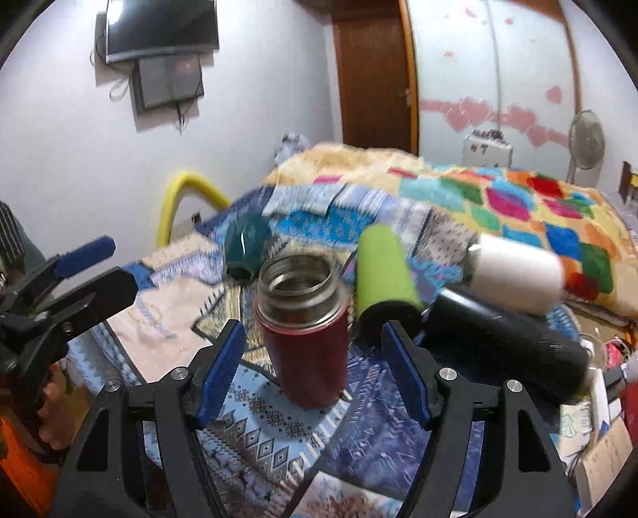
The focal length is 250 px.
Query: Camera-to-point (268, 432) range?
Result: Approx. 166 mm.
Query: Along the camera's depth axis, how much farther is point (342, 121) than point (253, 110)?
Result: Approx. 1027 mm.
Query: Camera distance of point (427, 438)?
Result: Approx. 146 mm.
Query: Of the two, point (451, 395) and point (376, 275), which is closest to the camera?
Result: Point (451, 395).
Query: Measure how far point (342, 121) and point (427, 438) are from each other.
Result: Approx. 2973 mm.
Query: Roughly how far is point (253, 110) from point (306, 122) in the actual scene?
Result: Approx. 744 mm.
